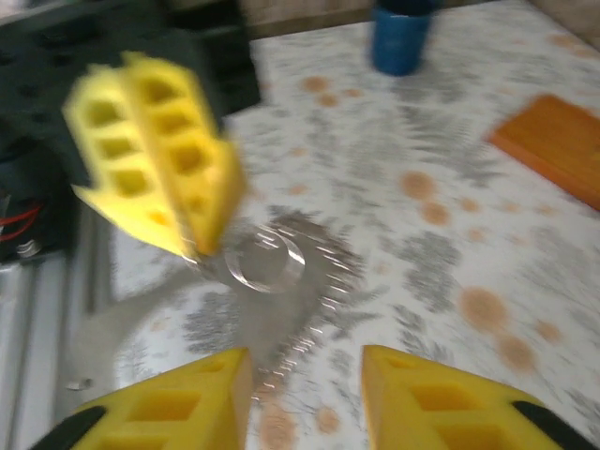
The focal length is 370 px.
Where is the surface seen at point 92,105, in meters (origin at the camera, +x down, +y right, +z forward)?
(-0.038, -0.067, 0.115)

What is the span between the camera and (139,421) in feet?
0.202

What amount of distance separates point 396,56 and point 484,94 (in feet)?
0.428

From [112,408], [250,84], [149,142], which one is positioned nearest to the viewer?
[112,408]

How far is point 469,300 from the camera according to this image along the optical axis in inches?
12.66

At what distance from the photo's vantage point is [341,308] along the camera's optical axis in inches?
12.56

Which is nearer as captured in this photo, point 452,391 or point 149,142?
point 452,391

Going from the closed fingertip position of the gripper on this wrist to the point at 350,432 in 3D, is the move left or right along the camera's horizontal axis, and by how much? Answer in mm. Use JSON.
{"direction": "right", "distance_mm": 33}

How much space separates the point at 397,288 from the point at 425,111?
26.1cm

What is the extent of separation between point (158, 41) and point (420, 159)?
356 mm

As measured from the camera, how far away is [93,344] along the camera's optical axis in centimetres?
30.4

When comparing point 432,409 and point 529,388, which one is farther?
point 529,388

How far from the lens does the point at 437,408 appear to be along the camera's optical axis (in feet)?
0.239

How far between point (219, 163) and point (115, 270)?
0.913 feet

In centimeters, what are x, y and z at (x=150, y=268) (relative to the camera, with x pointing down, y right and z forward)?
(4.1, -14.4, 34.4)

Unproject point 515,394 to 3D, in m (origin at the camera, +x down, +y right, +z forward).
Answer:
(0.031, 0.038, 0.065)

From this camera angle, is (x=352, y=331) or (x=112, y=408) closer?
(x=112, y=408)

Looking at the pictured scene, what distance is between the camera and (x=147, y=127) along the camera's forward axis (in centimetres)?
11.4

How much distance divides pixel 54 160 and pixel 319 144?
28.2cm

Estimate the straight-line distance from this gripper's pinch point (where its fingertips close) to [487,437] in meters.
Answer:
0.045

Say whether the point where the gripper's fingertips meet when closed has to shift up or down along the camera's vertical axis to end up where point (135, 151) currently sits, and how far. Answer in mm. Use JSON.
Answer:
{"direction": "up", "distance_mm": 59}

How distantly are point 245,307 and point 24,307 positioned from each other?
0.196m

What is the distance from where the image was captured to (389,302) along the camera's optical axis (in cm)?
32.1

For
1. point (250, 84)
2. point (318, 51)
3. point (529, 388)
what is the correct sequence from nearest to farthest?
point (250, 84)
point (529, 388)
point (318, 51)

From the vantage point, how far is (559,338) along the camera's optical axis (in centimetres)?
30.1

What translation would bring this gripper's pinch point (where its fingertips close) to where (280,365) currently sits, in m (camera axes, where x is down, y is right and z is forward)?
(0.077, -0.019, 0.199)

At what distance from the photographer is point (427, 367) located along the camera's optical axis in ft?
0.248
